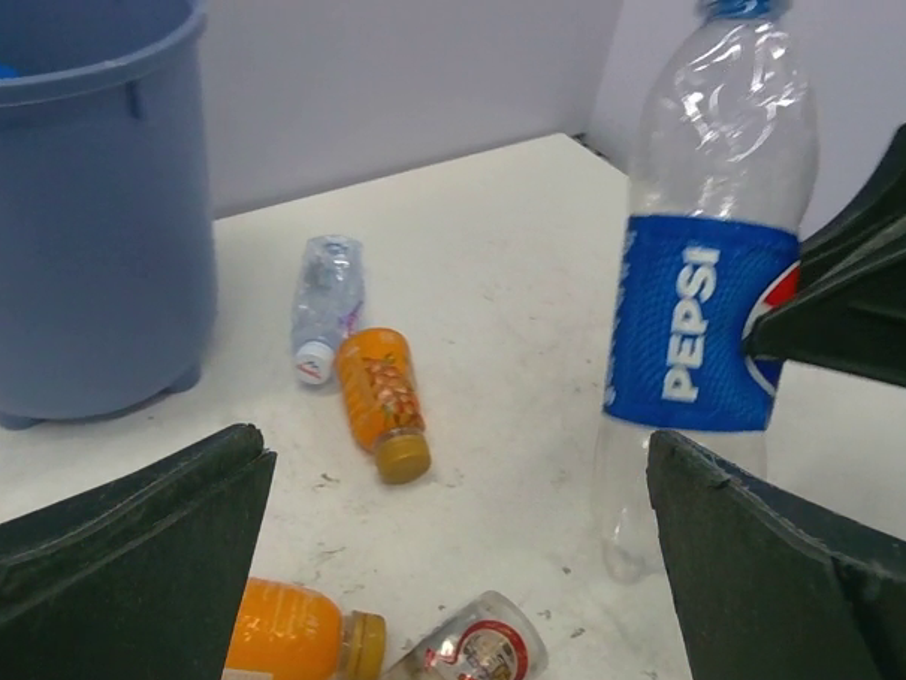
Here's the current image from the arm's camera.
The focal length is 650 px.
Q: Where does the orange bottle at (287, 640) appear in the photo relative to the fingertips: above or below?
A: below
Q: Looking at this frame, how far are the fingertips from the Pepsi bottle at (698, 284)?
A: 4.7 inches
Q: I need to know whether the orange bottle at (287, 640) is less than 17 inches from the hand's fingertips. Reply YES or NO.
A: YES
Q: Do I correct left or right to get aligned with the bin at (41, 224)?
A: left
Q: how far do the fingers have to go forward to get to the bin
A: 7.6 inches
